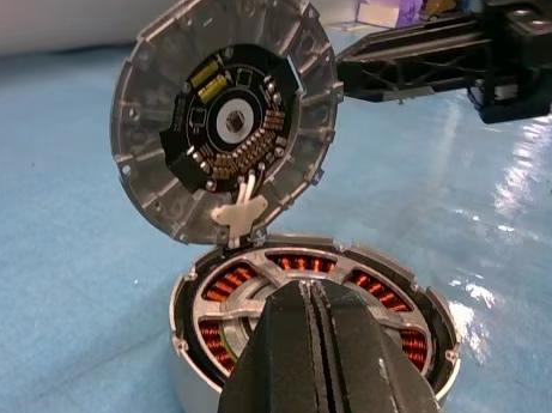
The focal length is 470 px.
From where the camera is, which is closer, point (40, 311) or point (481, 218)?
point (40, 311)

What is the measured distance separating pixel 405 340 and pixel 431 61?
0.122 metres

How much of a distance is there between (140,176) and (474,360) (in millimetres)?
148

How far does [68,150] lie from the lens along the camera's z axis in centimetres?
32.2

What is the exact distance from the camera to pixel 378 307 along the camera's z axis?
0.527 ft

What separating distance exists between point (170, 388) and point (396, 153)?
28.4 cm

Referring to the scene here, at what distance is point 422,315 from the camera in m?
0.158

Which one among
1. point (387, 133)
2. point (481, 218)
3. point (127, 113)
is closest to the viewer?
point (127, 113)

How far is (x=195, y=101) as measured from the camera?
6.02 inches

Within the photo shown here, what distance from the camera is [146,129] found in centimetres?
14.5

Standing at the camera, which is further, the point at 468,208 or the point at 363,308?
the point at 468,208

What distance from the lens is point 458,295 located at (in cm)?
22.7

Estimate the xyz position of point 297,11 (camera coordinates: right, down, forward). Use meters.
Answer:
(0.007, -0.063, 0.156)

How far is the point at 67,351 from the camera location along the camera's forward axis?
168 millimetres

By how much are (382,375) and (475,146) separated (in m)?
0.396

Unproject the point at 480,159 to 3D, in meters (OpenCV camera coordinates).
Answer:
(0.168, -0.038, 0.395)

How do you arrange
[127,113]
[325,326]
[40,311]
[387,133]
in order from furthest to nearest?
1. [387,133]
2. [40,311]
3. [127,113]
4. [325,326]

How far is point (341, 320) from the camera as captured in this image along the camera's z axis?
7.8cm

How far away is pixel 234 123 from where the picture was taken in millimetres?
165

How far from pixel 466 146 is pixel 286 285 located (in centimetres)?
37.1

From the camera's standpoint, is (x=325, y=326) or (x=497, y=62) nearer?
(x=325, y=326)

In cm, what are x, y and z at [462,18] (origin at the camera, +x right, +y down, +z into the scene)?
(8.3, -8.4, 21.7)

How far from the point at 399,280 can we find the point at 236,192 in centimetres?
6.8
